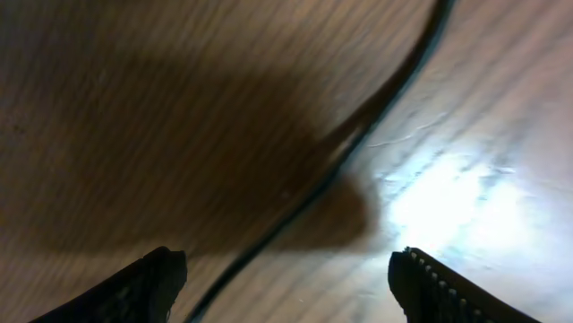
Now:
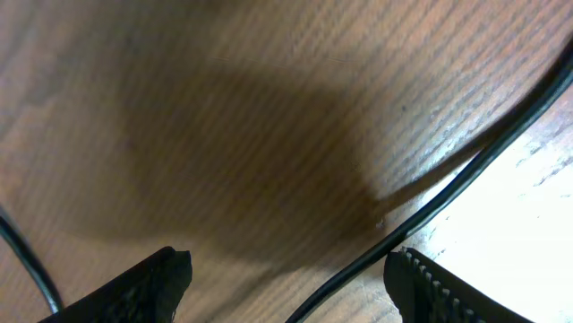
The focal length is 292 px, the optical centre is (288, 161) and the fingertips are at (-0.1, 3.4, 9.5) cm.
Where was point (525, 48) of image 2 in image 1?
[394, 22]
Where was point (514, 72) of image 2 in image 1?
[388, 44]
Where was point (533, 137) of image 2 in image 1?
[408, 102]
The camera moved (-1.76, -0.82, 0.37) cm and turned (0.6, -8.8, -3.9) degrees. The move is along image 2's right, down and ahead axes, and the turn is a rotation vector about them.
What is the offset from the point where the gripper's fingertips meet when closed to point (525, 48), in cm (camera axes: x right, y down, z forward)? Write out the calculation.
In image 1: (394, 22)
Lens distortion: small
Corrected for the turn = (394, 22) rotated by (-0.6, 8.8, 3.9) degrees = (458, 25)
Disparity in x = 458 - 525 = -67 px
Pixels from centre = 458 - 288 = 170 px
Depth = (focal length * move right - pixels from centre * move ahead) / disparity = (292 * (-1.76) - 170 * 0.37) / (-67) = (-513.92 - 62.9) / (-67) = -576.82 / (-67) = 8.6 cm
Right of the camera = (x - centre x) * depth / focal length = (525 - 288) * 8.6 / 292 = 7.0 cm
Down from the camera = (y - centre y) * depth / focal length = (48 - 161) * 8.6 / 292 = -3.3 cm
From the fingertips = (right, down, depth) - fingertips = (7.0, -3.3, 8.6) - (-0.1, 3.4, 9.5) = (7.1, -6.7, -0.9) cm
If I closed now, would that point be between the fingertips? no
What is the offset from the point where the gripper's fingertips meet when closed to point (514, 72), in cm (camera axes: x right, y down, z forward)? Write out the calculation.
In image 1: (388, 44)
Lens distortion: small
Corrected for the turn = (388, 44) rotated by (-0.6, 8.8, 3.9) degrees = (449, 49)
Disparity in x = 449 - 514 = -65 px
Pixels from centre = 449 - 288 = 161 px
Depth = (focal length * move right - pixels from centre * move ahead) / disparity = (292 * (-1.76) - 161 * 0.37) / (-65) = (-513.92 - 59.57) / (-65) = -573.49 / (-65) = 8.8 cm
Right of the camera = (x - centre x) * depth / focal length = (514 - 288) * 8.8 / 292 = 6.8 cm
Down from the camera = (y - centre y) * depth / focal length = (72 - 161) * 8.8 / 292 = -2.7 cm
From the fingertips = (right, down, depth) - fingertips = (6.8, -2.7, 8.8) - (-0.1, 3.4, 9.5) = (6.9, -6.1, -0.7) cm
If I closed now, would that point be between the fingertips? no
